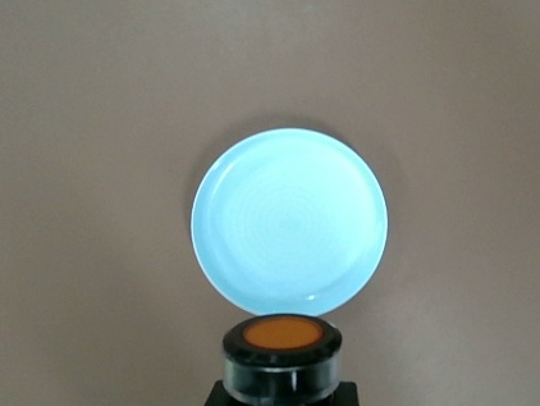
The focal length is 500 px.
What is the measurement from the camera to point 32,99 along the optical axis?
0.467 metres

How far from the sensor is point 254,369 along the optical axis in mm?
139

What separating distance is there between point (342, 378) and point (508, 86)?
1.124ft

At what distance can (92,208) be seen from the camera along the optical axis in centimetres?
48.5

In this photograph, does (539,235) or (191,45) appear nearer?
(191,45)

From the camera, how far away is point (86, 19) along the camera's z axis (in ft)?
1.490

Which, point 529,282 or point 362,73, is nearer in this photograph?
point 362,73

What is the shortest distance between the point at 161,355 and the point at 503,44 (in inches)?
17.91

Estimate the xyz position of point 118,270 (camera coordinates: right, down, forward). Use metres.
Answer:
(-0.148, 0.067, 0.497)

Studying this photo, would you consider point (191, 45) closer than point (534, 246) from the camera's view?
Yes

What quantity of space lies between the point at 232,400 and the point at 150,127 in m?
0.362

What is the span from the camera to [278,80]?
1.521ft

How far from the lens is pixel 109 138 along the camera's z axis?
473 millimetres

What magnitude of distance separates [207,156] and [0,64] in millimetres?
192

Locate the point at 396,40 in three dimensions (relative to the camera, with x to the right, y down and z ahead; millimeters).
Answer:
(116, -149, 457)

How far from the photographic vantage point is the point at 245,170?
471 mm

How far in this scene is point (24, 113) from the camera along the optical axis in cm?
46.9
